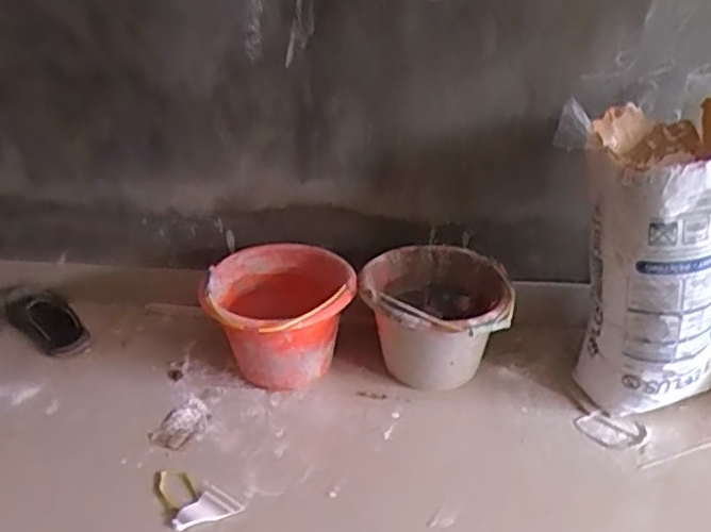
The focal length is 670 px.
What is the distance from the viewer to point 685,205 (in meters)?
1.028

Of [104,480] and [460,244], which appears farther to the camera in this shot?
[460,244]

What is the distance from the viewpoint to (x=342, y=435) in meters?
1.214

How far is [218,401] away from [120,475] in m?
0.230

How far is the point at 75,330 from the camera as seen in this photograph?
1.474m

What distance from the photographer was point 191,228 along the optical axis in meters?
1.516

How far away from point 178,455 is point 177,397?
0.574 feet

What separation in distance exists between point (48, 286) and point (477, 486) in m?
1.229

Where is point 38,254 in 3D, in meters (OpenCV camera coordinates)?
(-0.801, -0.028, 1.691)

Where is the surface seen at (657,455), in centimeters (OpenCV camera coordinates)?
(52.5, 33.1, 116.4)

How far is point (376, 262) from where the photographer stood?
140.8 cm

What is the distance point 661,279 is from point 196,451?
84.3 cm

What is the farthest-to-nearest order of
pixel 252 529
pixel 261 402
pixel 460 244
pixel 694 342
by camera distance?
pixel 460 244
pixel 261 402
pixel 694 342
pixel 252 529

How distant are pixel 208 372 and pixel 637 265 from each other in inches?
33.74

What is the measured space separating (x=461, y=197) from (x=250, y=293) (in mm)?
503

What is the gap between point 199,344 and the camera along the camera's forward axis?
1.457 metres

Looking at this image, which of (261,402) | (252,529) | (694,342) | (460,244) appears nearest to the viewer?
(252,529)

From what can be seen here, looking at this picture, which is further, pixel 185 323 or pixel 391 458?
pixel 185 323

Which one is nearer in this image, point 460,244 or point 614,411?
point 614,411

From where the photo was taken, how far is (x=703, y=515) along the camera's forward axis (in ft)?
3.466

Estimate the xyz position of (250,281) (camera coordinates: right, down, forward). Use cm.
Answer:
(-22.2, 3.3, 141.7)

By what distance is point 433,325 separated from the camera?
1186 millimetres

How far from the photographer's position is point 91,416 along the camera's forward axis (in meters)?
1.274
